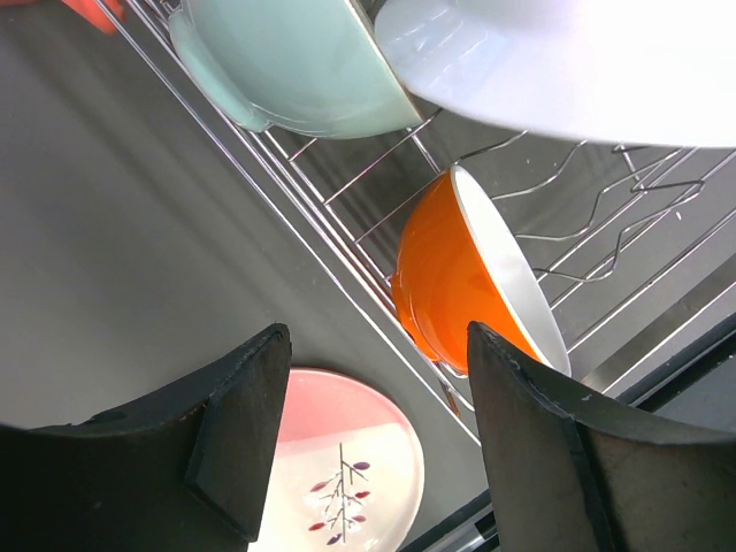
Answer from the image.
farther item, the bowl near (299, 69) vs the cup near (460, 276): The cup
farther item, the spot at pixel (71, 400) vs the spot at pixel (105, 420): The spot at pixel (71, 400)
the spot at pixel (248, 367) depth: 0.105 m
the cup near (460, 276) to the spot at pixel (71, 400) straight line: 0.248 m
camera depth of the spot at pixel (381, 129): 0.150 m
